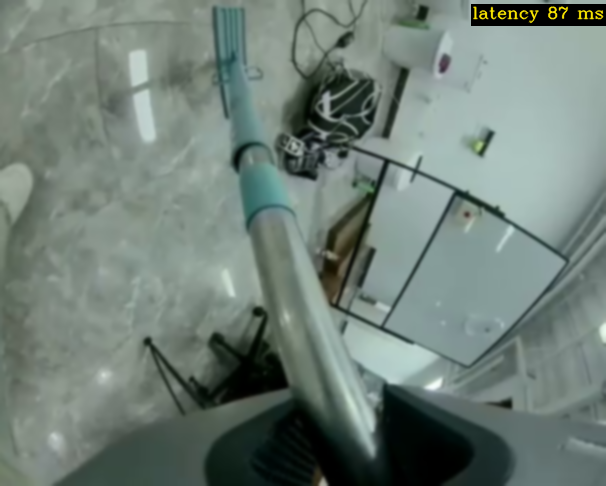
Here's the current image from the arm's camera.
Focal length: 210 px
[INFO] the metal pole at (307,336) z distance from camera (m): 0.09
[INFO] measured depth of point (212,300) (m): 0.97
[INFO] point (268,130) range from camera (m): 0.88
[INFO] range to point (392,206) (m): 2.54
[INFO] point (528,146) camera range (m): 1.32
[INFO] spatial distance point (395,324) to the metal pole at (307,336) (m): 1.73
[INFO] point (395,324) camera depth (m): 1.53
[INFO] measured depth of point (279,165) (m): 1.04
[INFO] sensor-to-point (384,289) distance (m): 3.24
